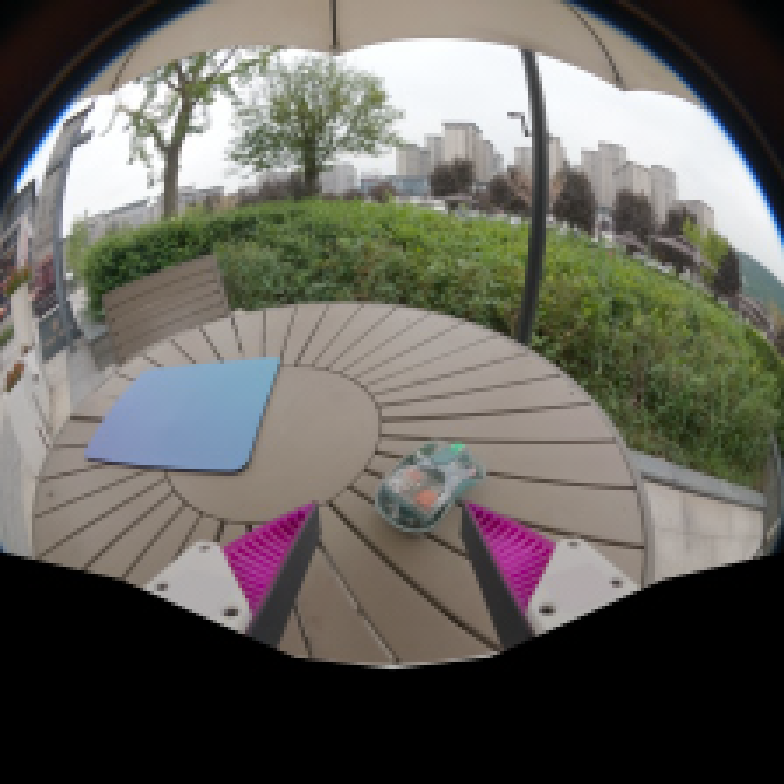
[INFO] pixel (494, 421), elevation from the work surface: 0.0cm
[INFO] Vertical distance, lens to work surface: 20.3cm
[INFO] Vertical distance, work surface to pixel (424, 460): 2.4cm
